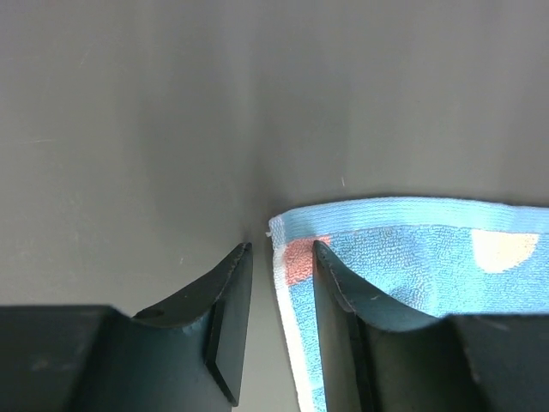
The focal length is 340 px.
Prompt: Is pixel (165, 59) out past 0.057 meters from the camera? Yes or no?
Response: Yes

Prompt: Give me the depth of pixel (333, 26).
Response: Roughly 0.124 meters

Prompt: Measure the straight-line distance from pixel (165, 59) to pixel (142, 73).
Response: Roughly 0.010 meters

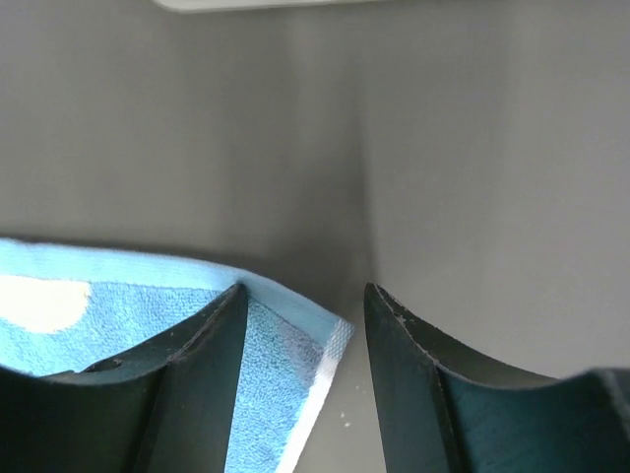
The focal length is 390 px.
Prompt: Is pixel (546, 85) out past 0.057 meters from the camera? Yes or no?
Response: Yes

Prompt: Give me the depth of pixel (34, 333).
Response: Roughly 0.158 meters

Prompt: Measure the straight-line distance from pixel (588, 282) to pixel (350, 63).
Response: Roughly 0.124 meters

